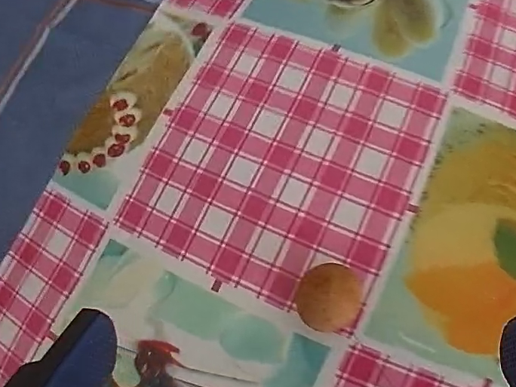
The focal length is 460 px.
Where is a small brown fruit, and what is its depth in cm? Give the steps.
Position in the image: (327, 298)
Edges: (328, 262), (328, 331)
Apparent size = 331 - 262 = 69 px
True size ≈ 2.7 cm
Depth = focal length · true size / apparent size = 460 · 2.7 / 69 = 18.0 cm
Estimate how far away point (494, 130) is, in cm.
21.1
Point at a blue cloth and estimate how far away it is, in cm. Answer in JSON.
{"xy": [26, 26], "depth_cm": 26.5}
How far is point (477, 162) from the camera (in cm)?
20.7
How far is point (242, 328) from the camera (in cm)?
18.9
